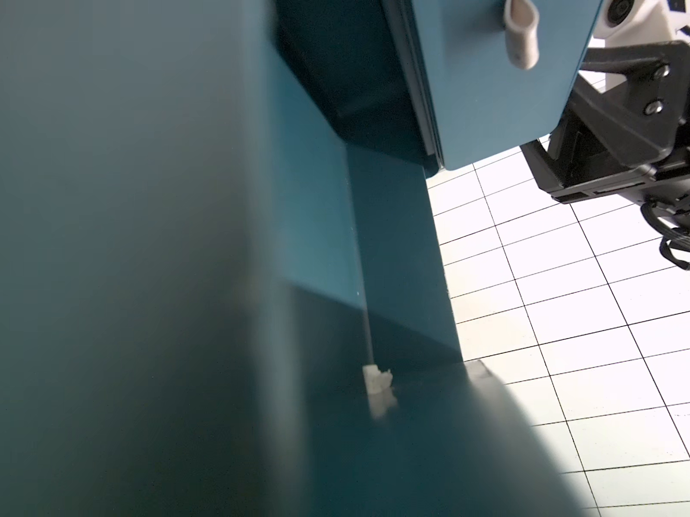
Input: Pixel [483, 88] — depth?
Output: 93 millimeters
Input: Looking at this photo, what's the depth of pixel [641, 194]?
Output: 167 millimeters
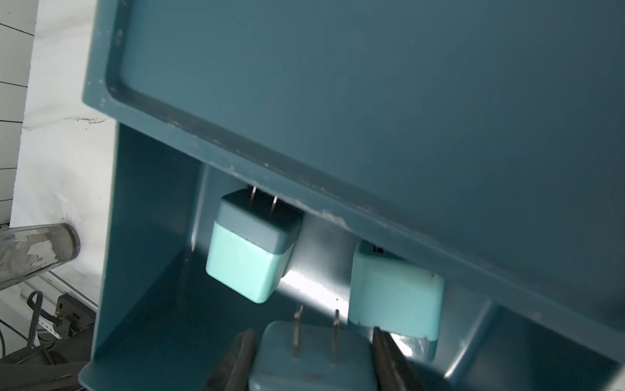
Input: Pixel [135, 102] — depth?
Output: 83 millimeters
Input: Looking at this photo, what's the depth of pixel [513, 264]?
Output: 66 millimeters
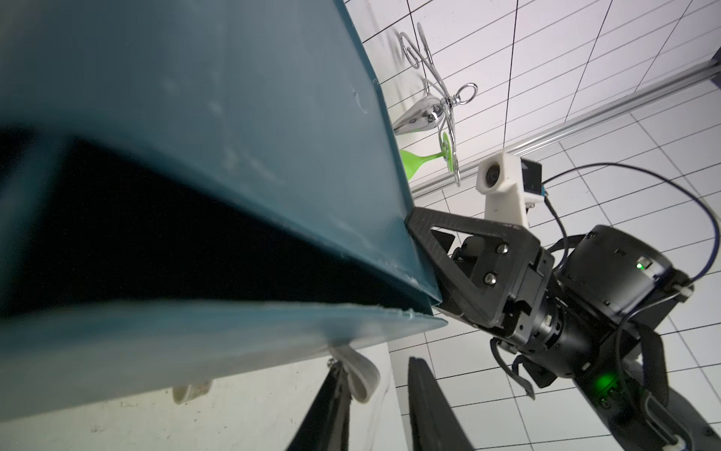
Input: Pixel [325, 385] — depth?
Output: 74 millimeters
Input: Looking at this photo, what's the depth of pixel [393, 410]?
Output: 590 millimeters
